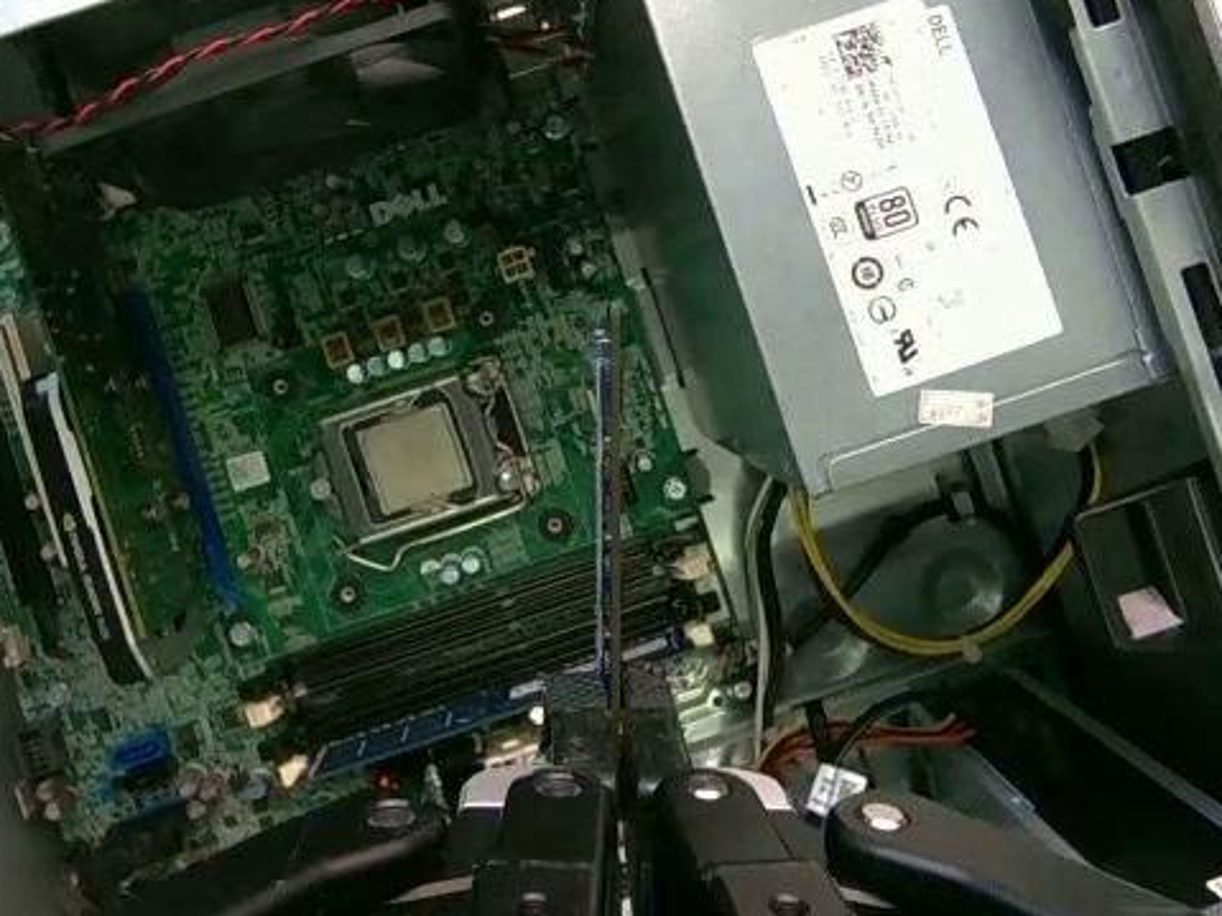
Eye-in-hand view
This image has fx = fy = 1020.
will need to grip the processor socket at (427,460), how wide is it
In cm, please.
Just about 6.7 cm.

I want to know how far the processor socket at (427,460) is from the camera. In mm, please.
Its depth is about 345 mm.

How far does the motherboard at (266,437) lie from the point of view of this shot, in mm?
The motherboard at (266,437) sits about 349 mm away.

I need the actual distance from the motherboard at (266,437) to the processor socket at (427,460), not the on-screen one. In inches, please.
It comes to 2.2 in.

